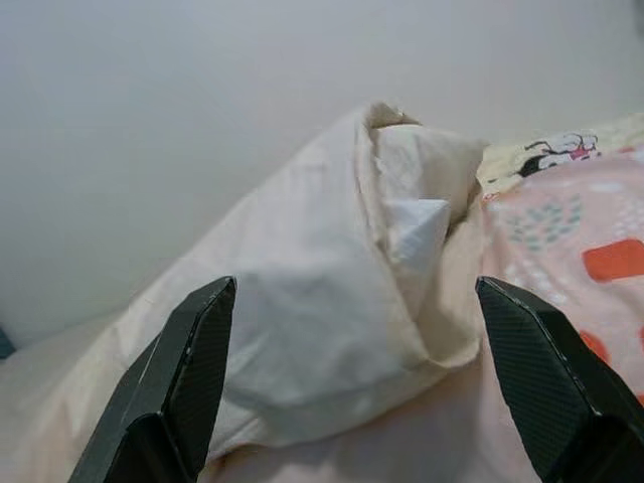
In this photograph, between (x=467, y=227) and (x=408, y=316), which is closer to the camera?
(x=408, y=316)

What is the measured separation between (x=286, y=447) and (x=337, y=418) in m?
0.048

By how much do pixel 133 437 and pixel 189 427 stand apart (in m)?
0.013

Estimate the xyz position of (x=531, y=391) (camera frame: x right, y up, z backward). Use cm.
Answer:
(4.4, -3.3, -8.6)

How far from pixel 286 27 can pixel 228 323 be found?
2.981 feet

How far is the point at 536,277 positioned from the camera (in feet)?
0.931

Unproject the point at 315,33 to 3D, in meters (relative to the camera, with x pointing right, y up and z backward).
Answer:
(-0.017, 0.440, -0.881)

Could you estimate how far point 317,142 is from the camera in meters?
0.319

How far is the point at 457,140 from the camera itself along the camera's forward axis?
0.409 meters

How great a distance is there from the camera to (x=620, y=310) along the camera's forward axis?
0.775 feet

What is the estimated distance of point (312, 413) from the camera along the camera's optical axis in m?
0.225

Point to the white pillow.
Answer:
(322, 302)

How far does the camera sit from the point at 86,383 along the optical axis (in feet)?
0.872

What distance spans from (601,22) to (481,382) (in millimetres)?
982

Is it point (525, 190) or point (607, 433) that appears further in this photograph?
point (525, 190)

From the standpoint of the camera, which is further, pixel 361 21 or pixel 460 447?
pixel 361 21

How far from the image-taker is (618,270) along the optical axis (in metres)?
0.259

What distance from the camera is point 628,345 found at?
0.718ft
